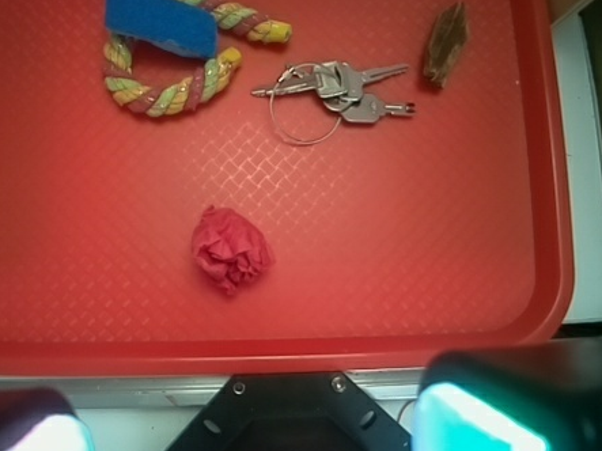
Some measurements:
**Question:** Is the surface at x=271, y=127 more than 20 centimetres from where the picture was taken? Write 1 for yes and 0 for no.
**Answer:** 1

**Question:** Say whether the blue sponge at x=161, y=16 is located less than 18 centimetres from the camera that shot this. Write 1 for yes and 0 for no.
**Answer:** 0

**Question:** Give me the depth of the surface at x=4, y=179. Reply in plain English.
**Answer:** The estimated depth of the surface at x=4, y=179 from the camera is 27.0 centimetres.

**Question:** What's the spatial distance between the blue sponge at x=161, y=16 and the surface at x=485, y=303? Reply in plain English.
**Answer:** A straight line from the blue sponge at x=161, y=16 to the surface at x=485, y=303 would be 27.1 centimetres long.

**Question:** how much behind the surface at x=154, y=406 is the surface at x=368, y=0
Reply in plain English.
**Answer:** The distance from the camera to the surface at x=368, y=0 exceeds that to the surface at x=154, y=406 by 4.8 centimetres.

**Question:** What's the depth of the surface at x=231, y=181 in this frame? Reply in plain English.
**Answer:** The surface at x=231, y=181 has a depth from the camera of 28.7 centimetres.

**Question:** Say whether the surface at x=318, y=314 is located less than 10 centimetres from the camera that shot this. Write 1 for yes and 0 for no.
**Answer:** 0

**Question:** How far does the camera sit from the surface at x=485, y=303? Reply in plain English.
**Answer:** The surface at x=485, y=303 is at a depth of 29.9 centimetres.

